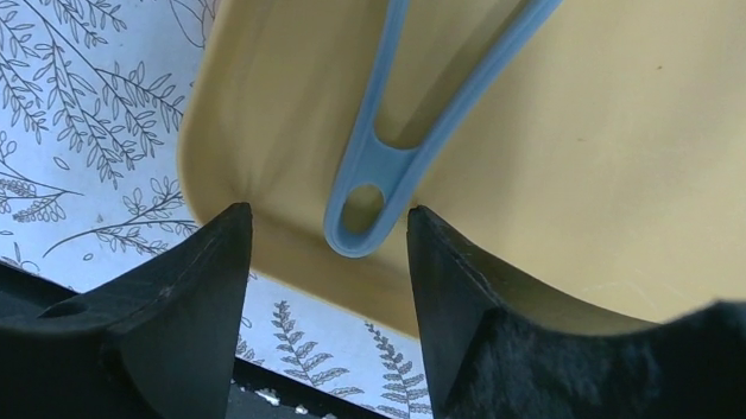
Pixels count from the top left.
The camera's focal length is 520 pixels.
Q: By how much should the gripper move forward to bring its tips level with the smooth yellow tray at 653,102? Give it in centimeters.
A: ~1.8 cm
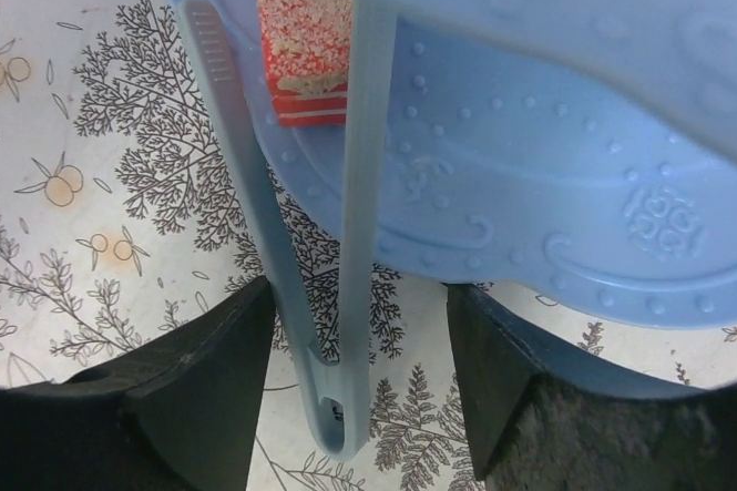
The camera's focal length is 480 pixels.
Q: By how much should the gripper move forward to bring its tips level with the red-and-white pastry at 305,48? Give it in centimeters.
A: ~1.5 cm
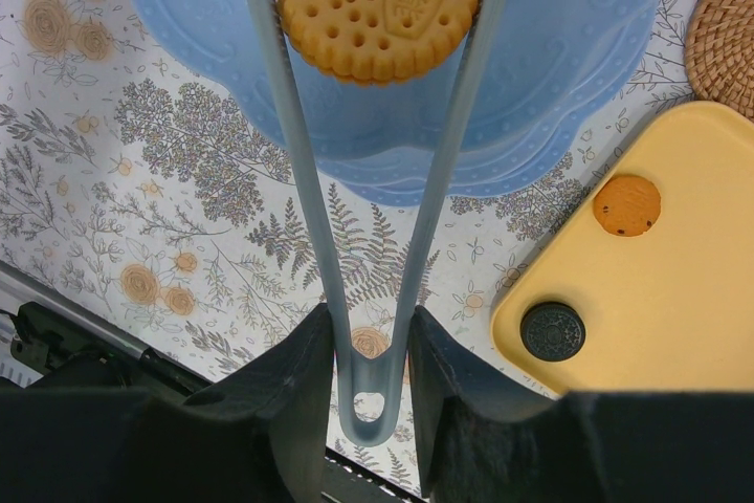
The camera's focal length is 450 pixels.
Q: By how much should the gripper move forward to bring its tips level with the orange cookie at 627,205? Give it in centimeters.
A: ~14.2 cm
